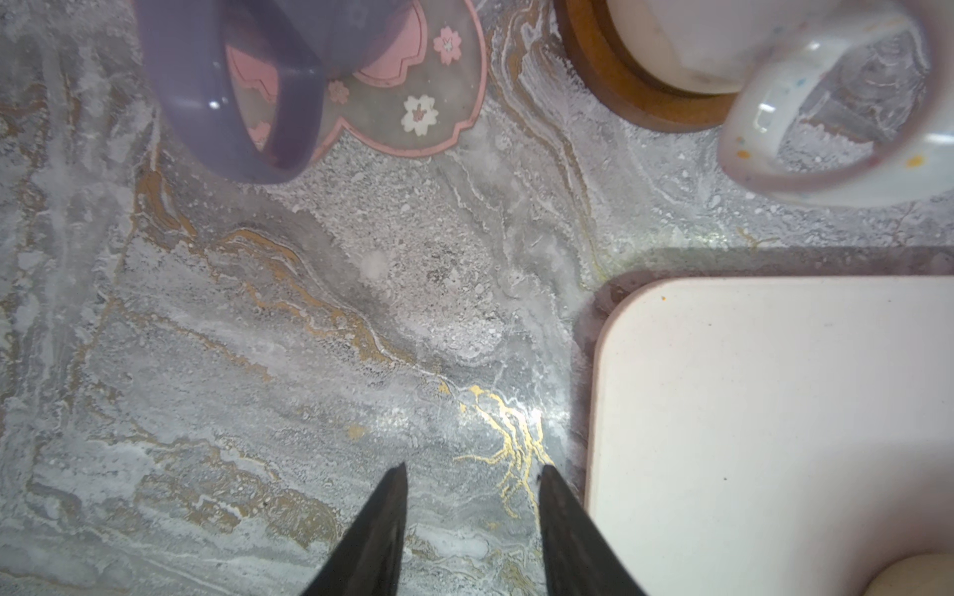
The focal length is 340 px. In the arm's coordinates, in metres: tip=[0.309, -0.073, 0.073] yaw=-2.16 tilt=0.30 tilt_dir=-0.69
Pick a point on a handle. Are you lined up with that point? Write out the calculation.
Handle: at (180, 26)
Spot straight below the gripper: (465, 384)
Gap right in the picture ≈ -0.053 m
Gap up in the picture ≈ 0.101 m
Picture right, in the arm's axes = (cos(yaw), sin(yaw)) = (cos(-2.16), sin(-2.16)) = (-0.556, -0.831)
Picture up, in the arm's axes = (-sin(yaw), cos(yaw)) = (0.831, -0.556)
Move = gap right · picture right + gap up · picture up = -0.053 · (-0.556, -0.831) + 0.101 · (0.831, -0.556) = (0.113, -0.012) m
Target = tip + move = (0.309, -0.073) + (0.113, -0.012) = (0.422, -0.085) m
Length of the move = √(0.113² + (-0.012)²) = 0.114 m
Lined up (within 0.02 m)? 0.114 ≥ 0.02, so no
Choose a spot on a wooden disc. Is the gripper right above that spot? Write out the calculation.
Wooden disc: at (661, 108)
Spot straight below the gripper: (465, 384)
Gap right in the picture ≈ 0.075 m
Gap up in the picture ≈ 0.110 m
Picture right, in the arm's axes = (cos(yaw), sin(yaw)) = (cos(-2.16), sin(-2.16)) = (-0.556, -0.831)
Picture up, in the arm's axes = (-sin(yaw), cos(yaw)) = (0.831, -0.556)
Move = gap right · picture right + gap up · picture up = 0.075 · (-0.556, -0.831) + 0.110 · (0.831, -0.556) = (0.050, -0.123) m
Target = tip + move = (0.309, -0.073) + (0.050, -0.123) = (0.359, -0.196) m
Length of the move = √(0.050² + (-0.123)²) = 0.133 m
Lined up (within 0.02 m)? 0.133 ≥ 0.02, so no
